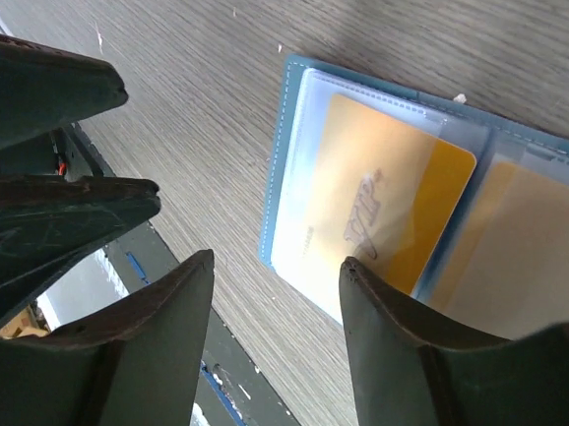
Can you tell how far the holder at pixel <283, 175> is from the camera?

168mm.

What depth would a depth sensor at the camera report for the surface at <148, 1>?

228mm.

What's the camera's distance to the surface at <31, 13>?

392mm.

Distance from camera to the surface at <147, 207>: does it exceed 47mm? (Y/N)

Y.

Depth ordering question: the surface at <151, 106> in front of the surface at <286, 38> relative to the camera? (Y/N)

N.

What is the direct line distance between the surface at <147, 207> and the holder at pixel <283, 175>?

69mm.

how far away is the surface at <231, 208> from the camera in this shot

216mm.

